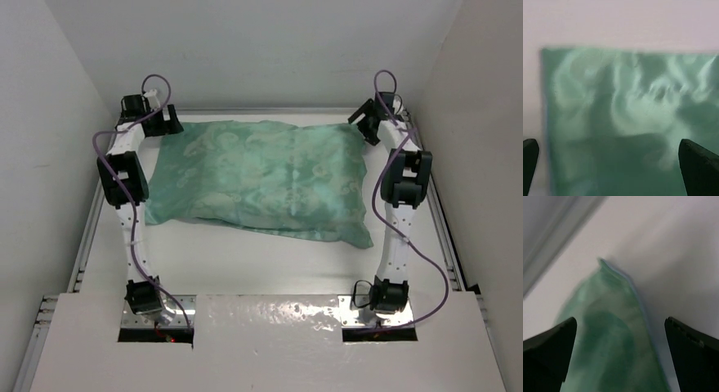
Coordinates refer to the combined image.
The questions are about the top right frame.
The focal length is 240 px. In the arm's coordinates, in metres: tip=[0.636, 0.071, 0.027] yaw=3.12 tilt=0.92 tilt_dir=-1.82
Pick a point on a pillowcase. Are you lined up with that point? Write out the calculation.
Pillowcase: pixel (662, 168)
Where the gripper would land if lowered straight down: (602, 141)
Gap right in the picture ≈ 0.045 m
Gap up in the picture ≈ -0.022 m
Picture right, in the arm's axes = (cos(yaw), sin(yaw)) = (cos(3.12), sin(3.12)) = (-1.000, 0.022)
Picture up, in the arm's axes = (-sin(yaw), cos(yaw)) = (-0.022, -1.000)
Move = gap right * picture right + gap up * picture up = 0.045 * (-1.000, 0.022) + (-0.022) * (-0.022, -1.000) = (-0.045, 0.023) m
New position = tip + move = (0.636, 0.071) + (-0.045, 0.023) = (0.591, 0.094) m
Length of the move = sqrt((-0.045)^2 + 0.023^2) = 0.051 m
Lined up (within 0.02 m)? 0.051 >= 0.02, so no
